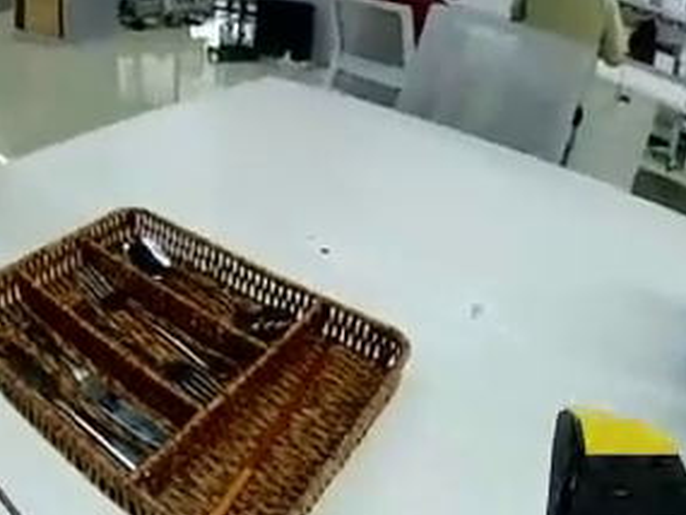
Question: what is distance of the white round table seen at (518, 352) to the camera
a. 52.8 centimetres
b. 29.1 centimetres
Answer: a. 52.8 centimetres

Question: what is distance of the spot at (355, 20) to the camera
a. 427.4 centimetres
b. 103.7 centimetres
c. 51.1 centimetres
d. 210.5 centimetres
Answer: d. 210.5 centimetres

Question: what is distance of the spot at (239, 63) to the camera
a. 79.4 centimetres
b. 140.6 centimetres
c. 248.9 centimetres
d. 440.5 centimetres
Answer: d. 440.5 centimetres

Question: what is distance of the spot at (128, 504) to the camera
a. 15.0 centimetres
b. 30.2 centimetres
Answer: b. 30.2 centimetres

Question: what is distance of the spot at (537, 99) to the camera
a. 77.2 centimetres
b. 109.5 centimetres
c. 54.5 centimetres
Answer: b. 109.5 centimetres

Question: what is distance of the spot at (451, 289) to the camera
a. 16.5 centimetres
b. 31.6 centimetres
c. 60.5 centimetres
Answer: c. 60.5 centimetres

